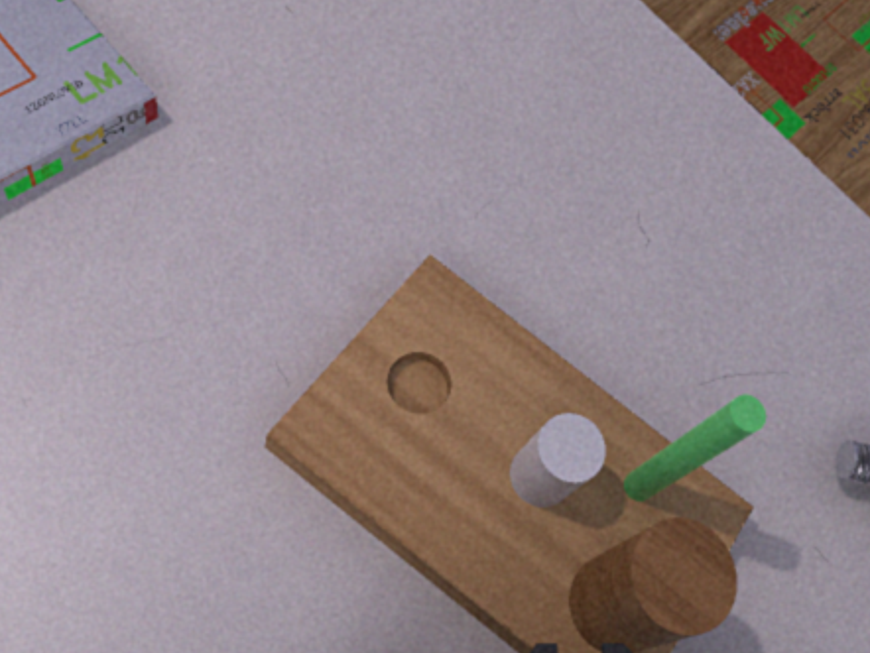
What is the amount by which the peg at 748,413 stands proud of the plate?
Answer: Approximately 68 mm
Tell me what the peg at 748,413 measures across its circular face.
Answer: Approximately 8 mm
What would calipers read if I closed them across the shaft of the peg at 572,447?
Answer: Approximately 17 mm
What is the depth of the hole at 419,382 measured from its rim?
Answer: Approximately 6 mm
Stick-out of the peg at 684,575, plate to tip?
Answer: Approximately 46 mm
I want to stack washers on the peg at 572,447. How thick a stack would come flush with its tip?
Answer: Approximately 28 mm
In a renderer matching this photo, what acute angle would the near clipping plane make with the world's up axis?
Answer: Approximately 66°
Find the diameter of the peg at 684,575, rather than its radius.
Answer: Approximately 25 mm
